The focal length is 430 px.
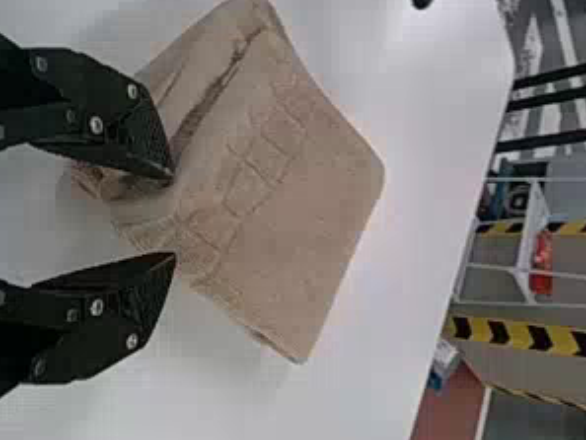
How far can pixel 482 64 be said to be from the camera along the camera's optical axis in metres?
0.671

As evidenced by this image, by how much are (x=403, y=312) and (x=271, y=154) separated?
285mm

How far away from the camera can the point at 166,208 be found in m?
0.228

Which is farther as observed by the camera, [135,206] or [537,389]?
[537,389]

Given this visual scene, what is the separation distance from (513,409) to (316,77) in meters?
3.638

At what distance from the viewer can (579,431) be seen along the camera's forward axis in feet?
15.695

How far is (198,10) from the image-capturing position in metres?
0.298

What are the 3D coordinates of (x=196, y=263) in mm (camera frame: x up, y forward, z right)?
(-24, 245, -54)

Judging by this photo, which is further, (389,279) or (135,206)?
(389,279)

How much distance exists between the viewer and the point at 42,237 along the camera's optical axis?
0.233 m

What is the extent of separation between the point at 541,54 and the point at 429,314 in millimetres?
4615

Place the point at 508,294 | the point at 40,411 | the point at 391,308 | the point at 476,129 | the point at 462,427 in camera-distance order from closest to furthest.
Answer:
the point at 40,411, the point at 391,308, the point at 476,129, the point at 508,294, the point at 462,427

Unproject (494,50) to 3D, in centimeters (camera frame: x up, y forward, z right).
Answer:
(29.4, 71.1, 34.9)

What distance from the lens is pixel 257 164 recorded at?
10.74 inches

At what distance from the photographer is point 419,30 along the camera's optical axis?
20.78 inches

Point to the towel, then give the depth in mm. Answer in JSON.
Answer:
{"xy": [293, 194], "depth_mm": 294}

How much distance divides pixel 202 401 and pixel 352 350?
0.548 feet

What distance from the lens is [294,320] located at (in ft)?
0.969
